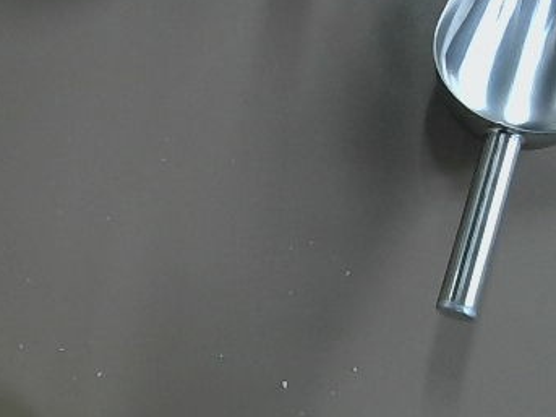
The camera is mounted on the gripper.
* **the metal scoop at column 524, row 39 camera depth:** 0.394 metres
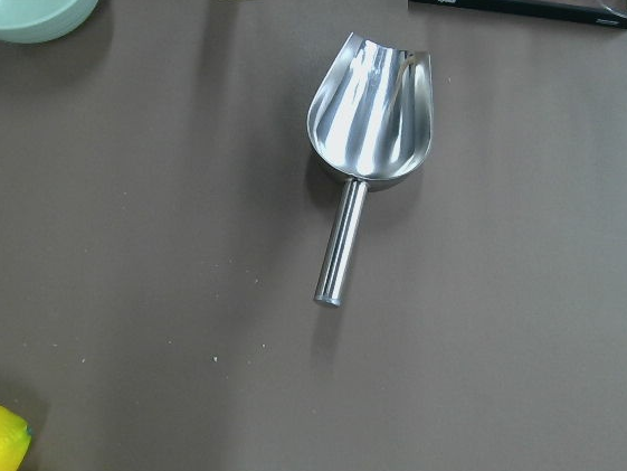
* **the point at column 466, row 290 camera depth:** 0.411 metres
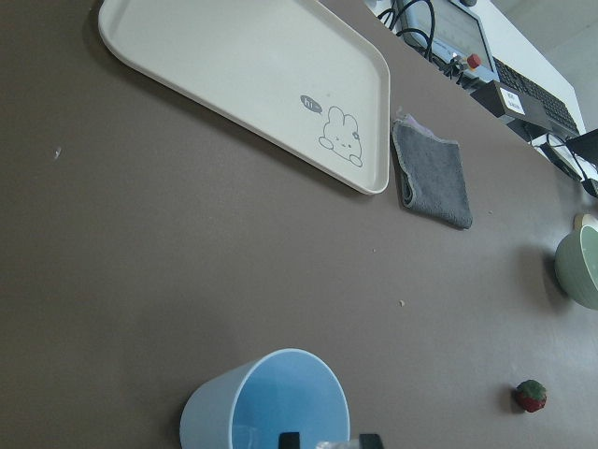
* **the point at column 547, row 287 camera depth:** 0.638 metres
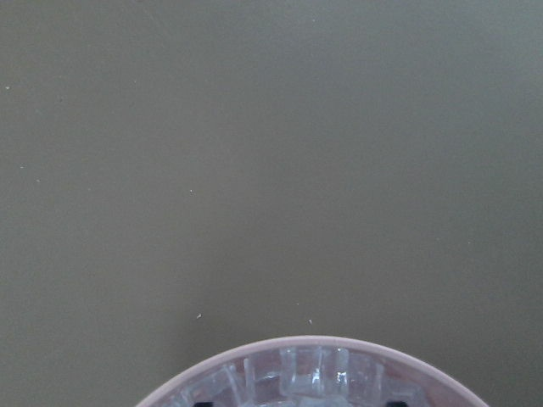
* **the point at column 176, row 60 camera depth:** 0.273 metres
